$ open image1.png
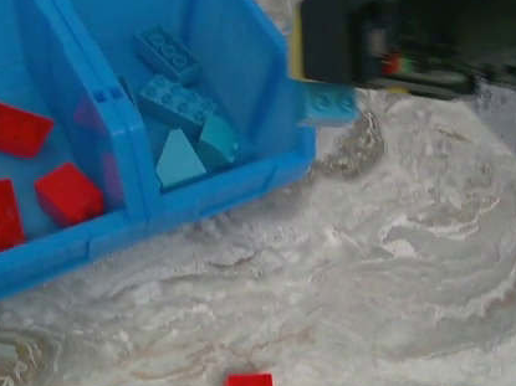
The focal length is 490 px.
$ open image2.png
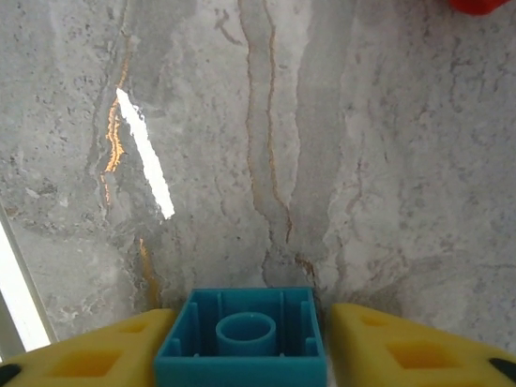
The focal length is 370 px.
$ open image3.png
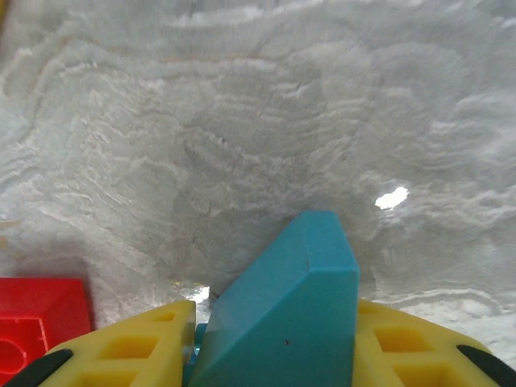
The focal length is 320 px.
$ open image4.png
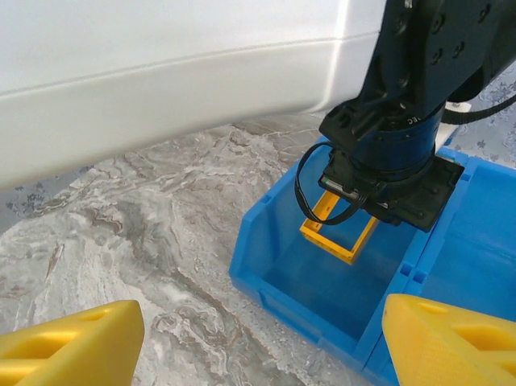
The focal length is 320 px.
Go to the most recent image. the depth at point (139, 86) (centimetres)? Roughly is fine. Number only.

7

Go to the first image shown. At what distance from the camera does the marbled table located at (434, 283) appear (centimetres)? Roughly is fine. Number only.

44

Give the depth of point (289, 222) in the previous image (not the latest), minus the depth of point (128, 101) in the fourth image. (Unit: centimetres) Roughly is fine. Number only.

2

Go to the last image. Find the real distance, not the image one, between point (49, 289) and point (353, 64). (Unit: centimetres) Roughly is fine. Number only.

45

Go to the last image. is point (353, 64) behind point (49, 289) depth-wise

no

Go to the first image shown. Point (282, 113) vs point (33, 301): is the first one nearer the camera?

no

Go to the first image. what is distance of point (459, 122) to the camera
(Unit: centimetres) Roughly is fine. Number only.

57

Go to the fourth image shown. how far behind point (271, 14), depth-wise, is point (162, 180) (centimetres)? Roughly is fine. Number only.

44

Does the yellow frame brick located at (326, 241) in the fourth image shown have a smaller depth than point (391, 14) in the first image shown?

no

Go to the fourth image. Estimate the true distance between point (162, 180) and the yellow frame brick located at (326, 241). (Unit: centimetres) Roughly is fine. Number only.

29

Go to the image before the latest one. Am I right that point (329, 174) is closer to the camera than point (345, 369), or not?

no

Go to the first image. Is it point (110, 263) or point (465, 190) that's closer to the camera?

point (110, 263)

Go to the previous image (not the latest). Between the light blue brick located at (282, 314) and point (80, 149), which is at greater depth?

point (80, 149)

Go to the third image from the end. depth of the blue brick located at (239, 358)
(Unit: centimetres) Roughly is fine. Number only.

7

